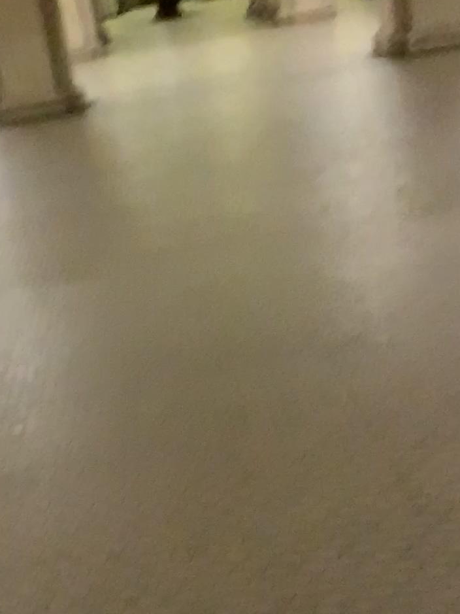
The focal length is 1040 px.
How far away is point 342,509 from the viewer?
255 cm

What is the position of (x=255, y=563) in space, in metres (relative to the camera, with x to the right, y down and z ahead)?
(0.05, 0.57, 2.37)

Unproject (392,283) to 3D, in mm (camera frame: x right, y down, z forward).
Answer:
(632, -94, 4152)

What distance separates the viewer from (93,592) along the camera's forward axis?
7.69 feet

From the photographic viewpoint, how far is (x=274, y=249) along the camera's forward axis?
4.83 meters

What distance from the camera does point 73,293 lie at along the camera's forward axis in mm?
4636

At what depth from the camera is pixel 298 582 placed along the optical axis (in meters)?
2.28

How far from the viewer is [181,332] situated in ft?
12.9

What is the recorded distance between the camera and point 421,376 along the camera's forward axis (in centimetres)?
325

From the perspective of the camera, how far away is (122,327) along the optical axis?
13.5ft

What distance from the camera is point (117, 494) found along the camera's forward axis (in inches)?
109
